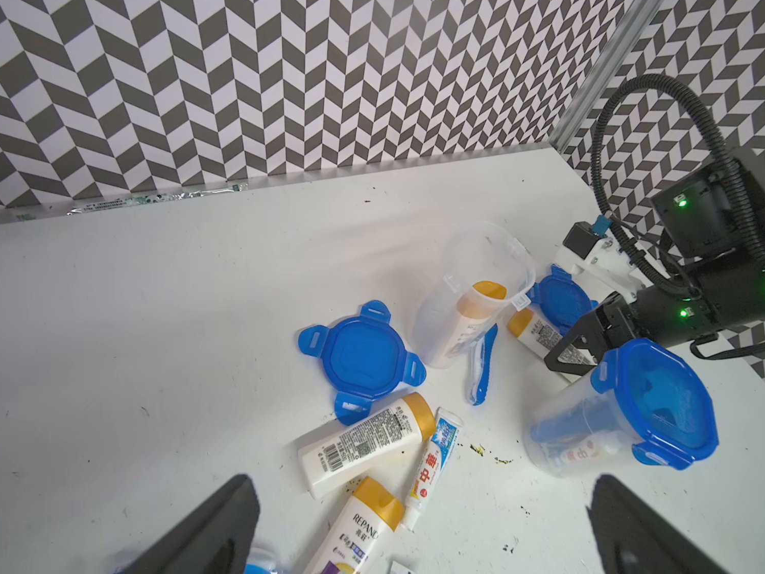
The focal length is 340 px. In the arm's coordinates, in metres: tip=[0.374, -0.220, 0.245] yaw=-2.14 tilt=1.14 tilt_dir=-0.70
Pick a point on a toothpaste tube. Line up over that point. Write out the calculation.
Toothpaste tube: pixel (440, 444)
Where the gripper would land: (330, 538)
Gap right in the picture: about 0.095 m
Gap up in the picture: about 0.071 m
Picture right, in the arm's axes = (cos(yaw), sin(yaw)) = (cos(-2.14), sin(-2.14)) = (-0.539, -0.842)
Picture up, in the arm's axes = (-sin(yaw), cos(yaw)) = (0.842, -0.539)
Move = gap right * picture right + gap up * picture up = 0.095 * (-0.539, -0.842) + 0.071 * (0.842, -0.539) = (0.009, -0.118) m
Goal = tip + move = (0.374, -0.220) + (0.009, -0.118) = (0.383, -0.338) m
Distance to move = sqrt(0.009^2 + (-0.118)^2) = 0.118 m
Lined up already (within 0.02 m)? 0.118 >= 0.02, so no
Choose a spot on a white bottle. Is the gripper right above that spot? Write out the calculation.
White bottle: pixel (338, 457)
Where the gripper would land: (330, 538)
Gap right in the picture: about -0.001 m
Gap up in the picture: about 0.049 m
Picture right, in the arm's axes = (cos(yaw), sin(yaw)) = (cos(-2.14), sin(-2.14)) = (-0.539, -0.842)
Picture up, in the arm's axes = (-sin(yaw), cos(yaw)) = (0.842, -0.539)
Move = gap right * picture right + gap up * picture up = -0.001 * (-0.539, -0.842) + 0.049 * (0.842, -0.539) = (0.042, -0.026) m
Goal = tip + move = (0.374, -0.220) + (0.042, -0.026) = (0.416, -0.246) m
Distance to move = sqrt(0.042^2 + (-0.026)^2) = 0.049 m
Lined up (within 0.02 m)? 0.049 >= 0.02, so no
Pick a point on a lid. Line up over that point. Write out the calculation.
Lid: pixel (659, 389)
Where the gripper would land: (330, 538)
Gap right in the picture: about 0.223 m
Gap up in the picture: about 0.086 m
Picture right, in the arm's axes = (cos(yaw), sin(yaw)) = (cos(-2.14), sin(-2.14)) = (-0.539, -0.842)
Picture up, in the arm's axes = (-sin(yaw), cos(yaw)) = (0.842, -0.539)
Move = gap right * picture right + gap up * picture up = 0.223 * (-0.539, -0.842) + 0.086 * (0.842, -0.539) = (-0.048, -0.234) m
Goal = tip + move = (0.374, -0.220) + (-0.048, -0.234) = (0.326, -0.454) m
Distance to move = sqrt((-0.048)^2 + (-0.234)^2) = 0.239 m
Lined up already (within 0.02 m)? 0.239 >= 0.02, so no
